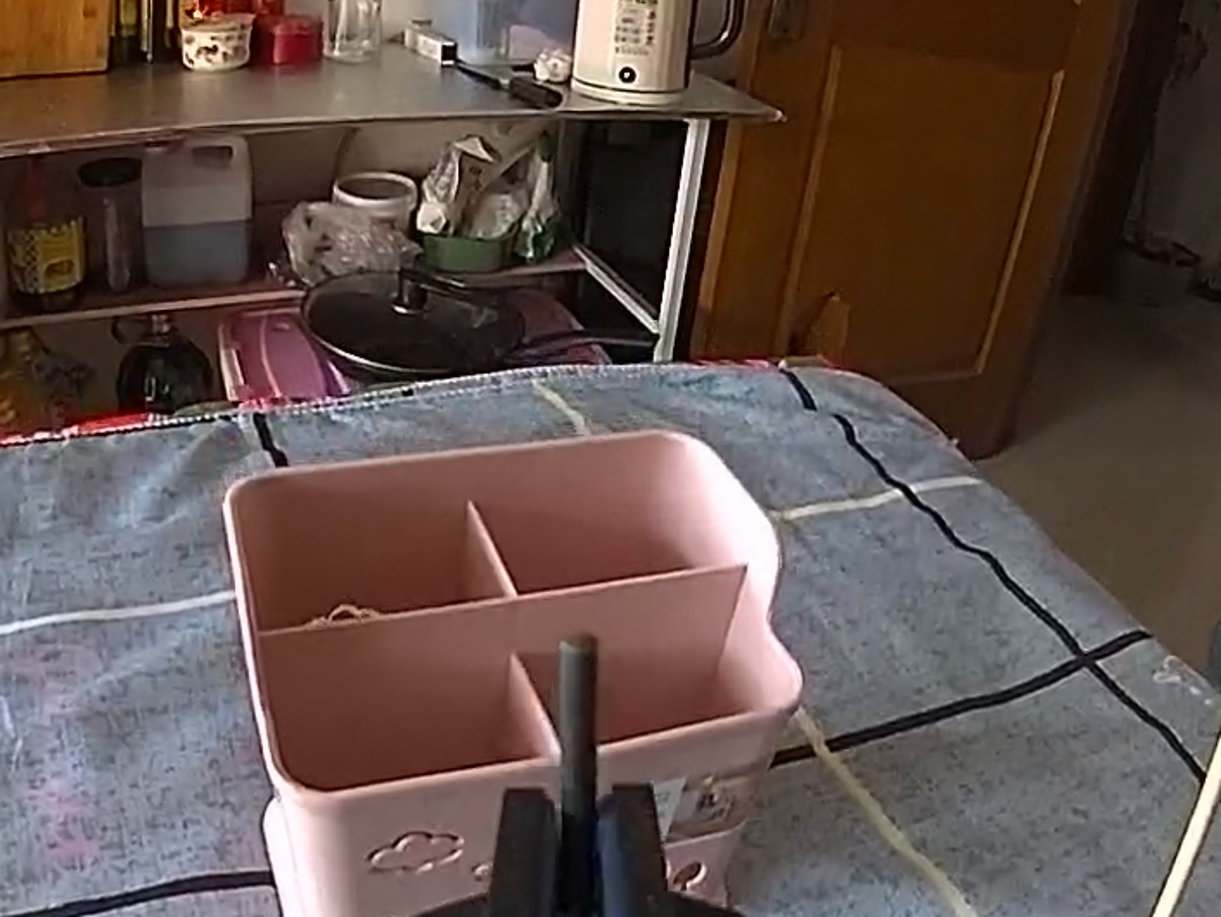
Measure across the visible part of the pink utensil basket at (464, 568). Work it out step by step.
Physical size ≈ 15.3 cm
Edges: (261, 746), (800, 676)
Size in pixels = √((800 - 261)² + (746 - 676)²) = 544 px
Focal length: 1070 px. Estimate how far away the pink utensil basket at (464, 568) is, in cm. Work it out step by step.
Depth = focal length × physical size / size in pixels = 1070 × 15.3 / 544 = 30.1 cm
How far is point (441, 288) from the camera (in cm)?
141.0
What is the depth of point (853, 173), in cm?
154.9
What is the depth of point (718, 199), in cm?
149.8
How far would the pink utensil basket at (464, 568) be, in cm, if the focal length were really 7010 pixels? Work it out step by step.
Depth = focal length × physical size / size in pixels = 7010 × 15.3 / 544 = 197.2 cm
